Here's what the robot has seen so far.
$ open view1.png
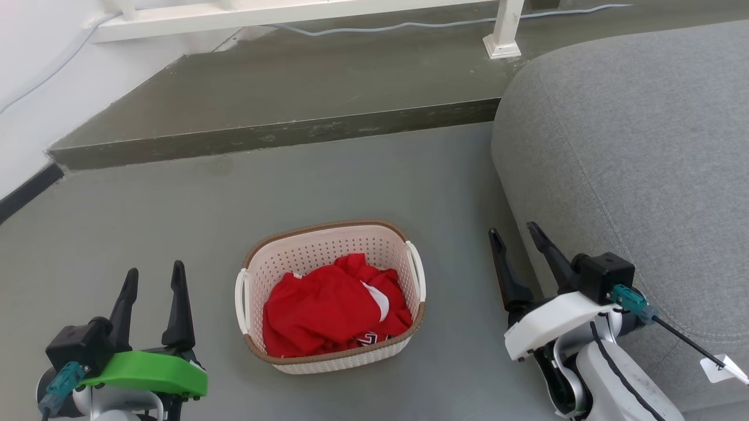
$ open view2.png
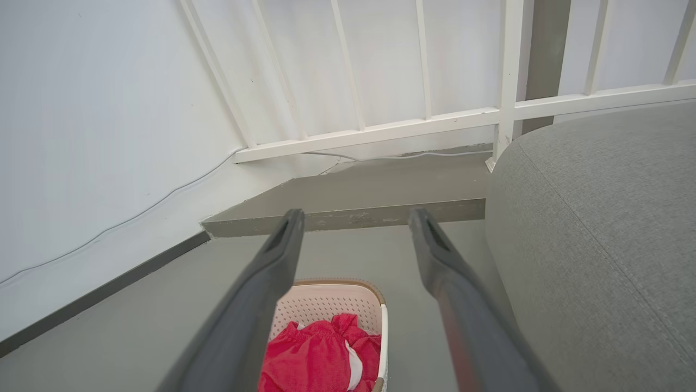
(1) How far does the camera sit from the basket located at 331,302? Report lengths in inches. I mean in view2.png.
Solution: Roughly 20.9 inches
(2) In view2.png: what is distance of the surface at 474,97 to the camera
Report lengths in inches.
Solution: Roughly 36.2 inches
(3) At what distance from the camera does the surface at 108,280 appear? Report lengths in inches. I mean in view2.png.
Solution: Roughly 33.5 inches
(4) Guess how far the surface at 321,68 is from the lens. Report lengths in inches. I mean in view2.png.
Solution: Roughly 37.1 inches
